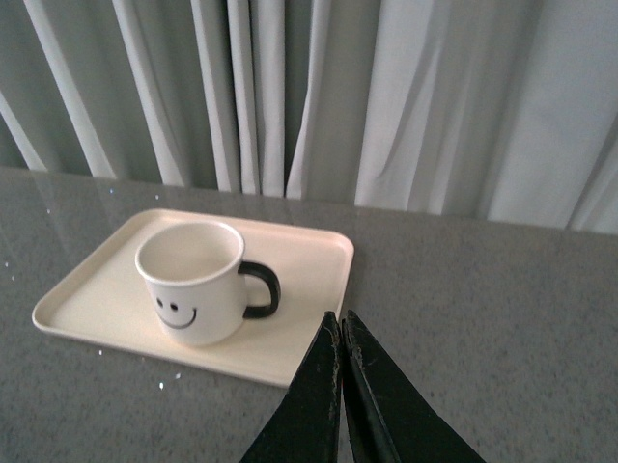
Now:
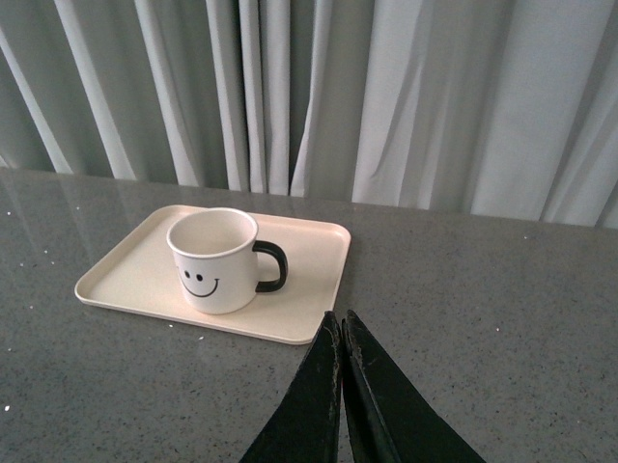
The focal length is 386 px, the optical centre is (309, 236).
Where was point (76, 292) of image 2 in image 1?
[34, 318]
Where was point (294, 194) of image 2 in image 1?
[290, 196]
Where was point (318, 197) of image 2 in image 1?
[317, 199]
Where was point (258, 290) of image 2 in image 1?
[246, 317]
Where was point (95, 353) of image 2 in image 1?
[49, 397]
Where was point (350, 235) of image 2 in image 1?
[352, 246]
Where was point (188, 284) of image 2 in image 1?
[162, 313]
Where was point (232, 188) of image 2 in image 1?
[221, 188]
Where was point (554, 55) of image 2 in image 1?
[599, 38]
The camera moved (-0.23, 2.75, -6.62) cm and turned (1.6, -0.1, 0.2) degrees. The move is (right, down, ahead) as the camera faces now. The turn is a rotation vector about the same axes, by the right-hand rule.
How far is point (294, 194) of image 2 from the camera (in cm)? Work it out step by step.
In image 1: (290, 196)
Lens distortion: small
Without the rotation = (290, 196) rotated by (-1.6, 0.1, -0.2) degrees = (291, 207)
Shift in y = 207 − 194 = 13 px
Pixels from centre = 207 − 236 = -29 px
Depth = (focal length × move down − pixels from centre × move ahead) ÷ shift = (386 × 2.75 − (-29) × (-6.62)) ÷ 13 = (1061.5 − 191.98) ÷ 13 = 869.52 ÷ 13 = 66.9 cm
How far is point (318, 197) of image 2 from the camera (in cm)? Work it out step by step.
In image 1: (317, 199)
Lens distortion: small
Without the rotation = (317, 199) rotated by (-1.6, 0.1, -0.2) degrees = (318, 210)
Shift in y = 210 − 197 = 13 px
Pixels from centre = 210 − 236 = -26 px
Depth = (focal length × move down − pixels from centre × move ahead) ÷ shift = (386 × 2.75 − (-26) × (-6.62)) ÷ 13 = (1061.5 − 172.12) ÷ 13 = 889.38 ÷ 13 = 68.4 cm
